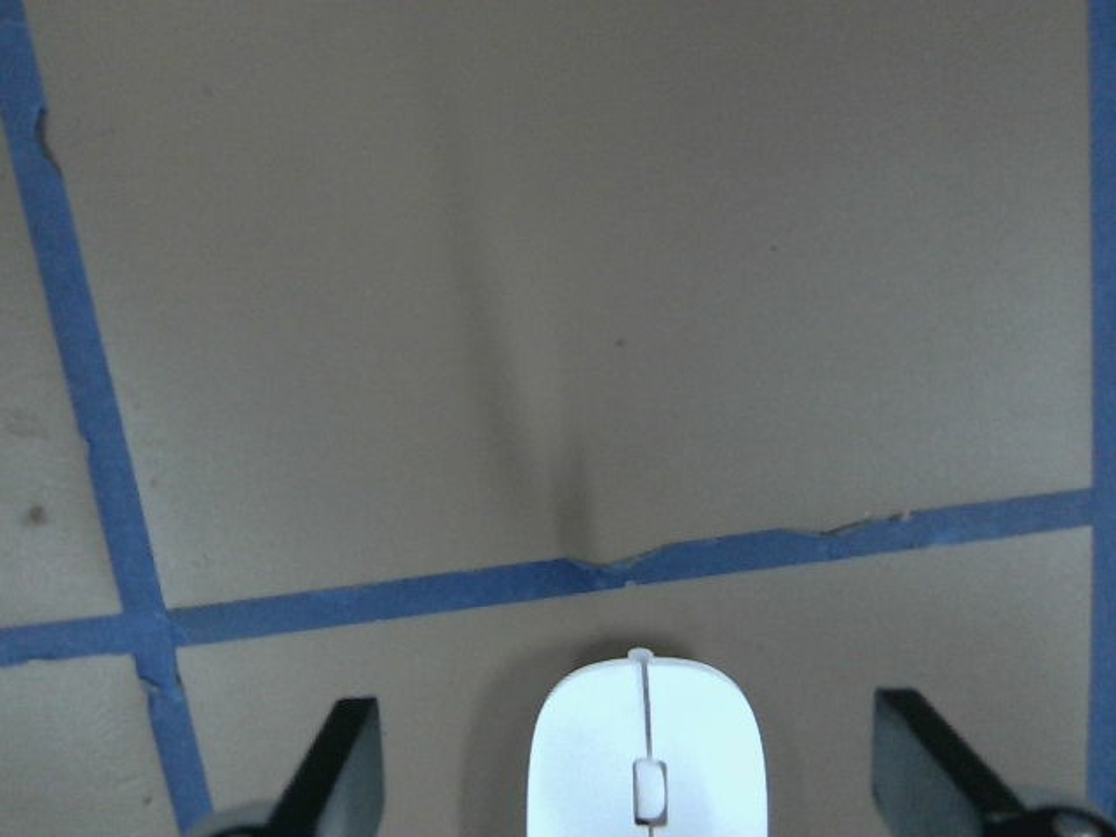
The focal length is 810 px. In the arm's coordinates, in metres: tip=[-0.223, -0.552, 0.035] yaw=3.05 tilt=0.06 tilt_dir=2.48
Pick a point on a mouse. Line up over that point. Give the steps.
Mouse: pixel (646, 752)
Spot straight below the gripper: (600, 625)
Gap right in the picture ≈ 0.009 m
Gap up in the picture ≈ -0.023 m
Picture right, in the arm's axes = (cos(yaw), sin(yaw)) = (cos(3.05), sin(3.05)) = (-0.996, 0.091)
Picture up, in the arm's axes = (-sin(yaw), cos(yaw)) = (-0.091, -0.996)
Move = gap right * picture right + gap up * picture up = 0.009 * (-0.996, 0.091) + (-0.023) * (-0.091, -0.996) = (-0.007, 0.024) m
Goal = tip + move = (-0.223, -0.552) + (-0.007, 0.024) = (-0.230, -0.528) m
Distance to move = sqrt((-0.007)^2 + 0.024^2) = 0.025 m
Lined up before the move (within 0.02 m)? 0.025 >= 0.02, so no
